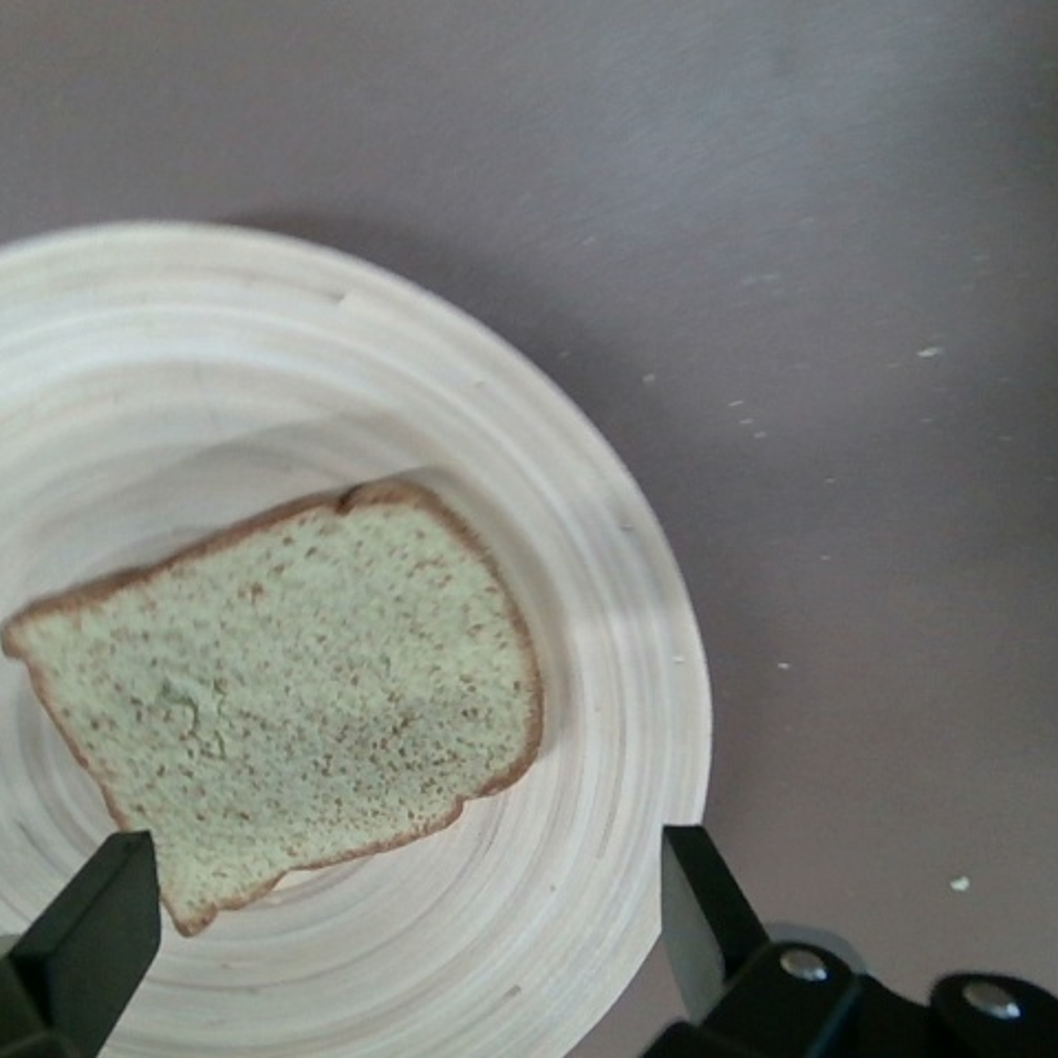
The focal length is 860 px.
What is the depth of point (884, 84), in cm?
23.5
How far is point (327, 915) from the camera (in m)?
0.28
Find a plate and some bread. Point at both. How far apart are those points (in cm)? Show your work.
Plate: at (76, 402), depth ~ 24.1 cm
Bread: at (292, 695), depth ~ 25.6 cm
Offset across the image ~ 10.4 cm
Depth offset = 25.6 - 24.1 = 1.5 cm
Distance = sqrt(offset across the image**2 + depth offset**2) = sqrt(10.4**2 + 1.5**2) = 10.5 cm
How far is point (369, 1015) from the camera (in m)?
0.28
